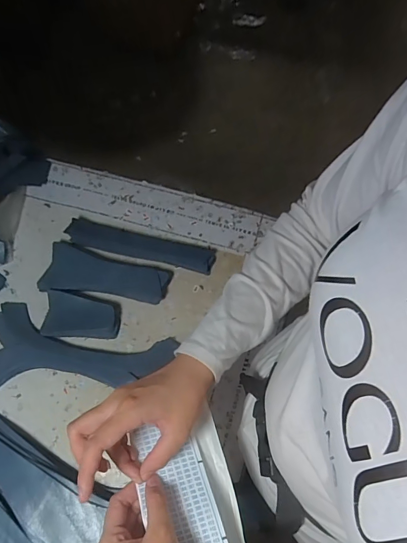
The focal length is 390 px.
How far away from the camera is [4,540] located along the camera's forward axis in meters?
0.362

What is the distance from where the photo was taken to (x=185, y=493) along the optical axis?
0.314 metres

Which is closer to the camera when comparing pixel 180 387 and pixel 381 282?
pixel 381 282

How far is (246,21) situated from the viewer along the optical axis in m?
2.012

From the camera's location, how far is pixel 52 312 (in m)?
0.498

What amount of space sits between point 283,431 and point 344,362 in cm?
11.8

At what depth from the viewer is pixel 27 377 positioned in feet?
1.566

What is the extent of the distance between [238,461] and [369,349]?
1.001ft

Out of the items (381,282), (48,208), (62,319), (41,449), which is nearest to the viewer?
(381,282)

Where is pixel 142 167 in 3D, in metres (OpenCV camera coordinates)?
(-0.255, -0.394, 1.732)

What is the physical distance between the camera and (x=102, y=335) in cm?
50.0

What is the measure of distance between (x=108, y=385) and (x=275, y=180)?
139.7 centimetres

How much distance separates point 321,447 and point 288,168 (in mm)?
1569

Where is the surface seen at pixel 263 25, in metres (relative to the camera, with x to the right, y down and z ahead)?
(0.257, -1.045, 2.044)

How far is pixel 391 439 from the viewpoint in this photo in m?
0.180

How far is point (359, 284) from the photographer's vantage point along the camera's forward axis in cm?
21.4

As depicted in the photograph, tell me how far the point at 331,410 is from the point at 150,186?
45.5 centimetres

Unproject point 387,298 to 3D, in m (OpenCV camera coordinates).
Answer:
(0.091, 0.016, 0.199)

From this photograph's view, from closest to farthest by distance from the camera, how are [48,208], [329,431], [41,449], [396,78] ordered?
[329,431] < [41,449] < [48,208] < [396,78]

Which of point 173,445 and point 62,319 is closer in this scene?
point 173,445

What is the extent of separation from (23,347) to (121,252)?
0.599 feet

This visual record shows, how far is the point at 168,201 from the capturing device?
0.594 metres

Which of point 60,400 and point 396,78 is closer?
point 60,400
